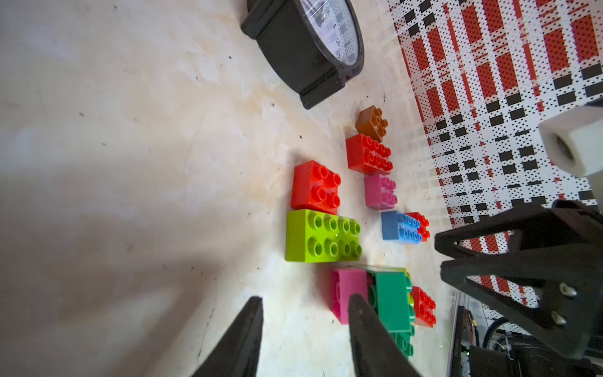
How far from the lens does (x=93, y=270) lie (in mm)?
80

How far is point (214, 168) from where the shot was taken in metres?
0.12

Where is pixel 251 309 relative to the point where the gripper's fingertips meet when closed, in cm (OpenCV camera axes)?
(-2.1, -0.5, -1.3)

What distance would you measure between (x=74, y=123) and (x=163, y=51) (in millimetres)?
54

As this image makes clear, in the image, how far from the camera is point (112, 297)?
82 millimetres

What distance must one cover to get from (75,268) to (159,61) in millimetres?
94

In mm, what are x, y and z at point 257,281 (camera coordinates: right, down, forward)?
(-28, 53, 126)

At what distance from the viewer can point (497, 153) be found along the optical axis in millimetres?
495

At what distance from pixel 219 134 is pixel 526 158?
641mm

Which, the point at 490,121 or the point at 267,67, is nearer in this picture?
the point at 267,67

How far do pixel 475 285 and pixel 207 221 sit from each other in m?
0.19

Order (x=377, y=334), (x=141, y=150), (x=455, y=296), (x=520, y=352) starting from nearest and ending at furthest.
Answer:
(x=377, y=334) < (x=141, y=150) < (x=520, y=352) < (x=455, y=296)

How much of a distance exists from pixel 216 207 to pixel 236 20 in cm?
12.6

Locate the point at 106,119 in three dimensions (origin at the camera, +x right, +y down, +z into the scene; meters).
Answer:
(-0.084, -0.027, 0.090)

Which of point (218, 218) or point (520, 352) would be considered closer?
point (218, 218)

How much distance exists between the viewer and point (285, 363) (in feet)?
0.43

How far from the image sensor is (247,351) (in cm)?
7.5

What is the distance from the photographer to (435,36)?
49.8cm

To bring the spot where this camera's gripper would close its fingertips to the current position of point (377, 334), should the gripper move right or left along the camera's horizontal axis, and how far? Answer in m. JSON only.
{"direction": "right", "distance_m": 0.024}

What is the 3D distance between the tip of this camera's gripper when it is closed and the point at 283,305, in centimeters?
4.8

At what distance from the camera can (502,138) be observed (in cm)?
48.0

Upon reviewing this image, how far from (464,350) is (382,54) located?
50.1 centimetres

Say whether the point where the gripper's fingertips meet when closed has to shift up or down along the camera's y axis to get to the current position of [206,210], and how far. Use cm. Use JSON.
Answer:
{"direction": "up", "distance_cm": 3.9}

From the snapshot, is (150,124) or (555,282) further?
(555,282)

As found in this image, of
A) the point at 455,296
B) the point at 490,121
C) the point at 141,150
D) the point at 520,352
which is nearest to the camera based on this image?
the point at 141,150

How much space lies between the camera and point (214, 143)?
0.401 ft

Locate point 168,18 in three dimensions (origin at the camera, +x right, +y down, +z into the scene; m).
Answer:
(-0.075, -0.086, 0.116)
